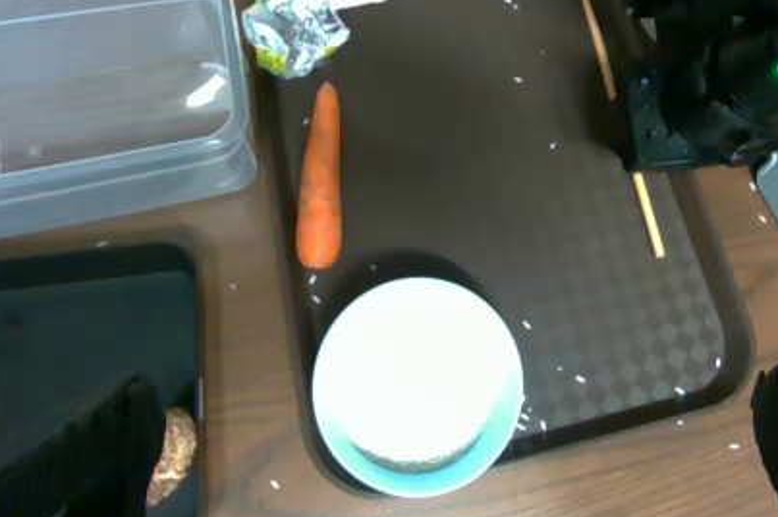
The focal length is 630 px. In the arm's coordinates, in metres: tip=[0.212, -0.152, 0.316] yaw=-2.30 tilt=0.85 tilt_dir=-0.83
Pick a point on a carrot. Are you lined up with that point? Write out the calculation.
Carrot: pixel (321, 215)
Spot straight below the gripper: (394, 422)
Error right in the image ≈ -0.054 m
Error up in the image ≈ 0.125 m
Image right, in the arm's axes = (cos(yaw), sin(yaw)) = (cos(-2.30), sin(-2.30)) = (-0.666, -0.746)
Image up, in the arm's axes = (-sin(yaw), cos(yaw)) = (0.746, -0.666)
Move = error right × image right + error up × image up = -0.054 × (-0.666, -0.746) + 0.125 × (0.746, -0.666) = (0.129, -0.043) m
Target = tip + move = (0.212, -0.152) + (0.129, -0.043) = (0.341, -0.195) m
Length of the move = √(0.129² + (-0.043)²) = 0.136 m
Lined up (within 0.02 m)? 0.136 ≥ 0.02, so no
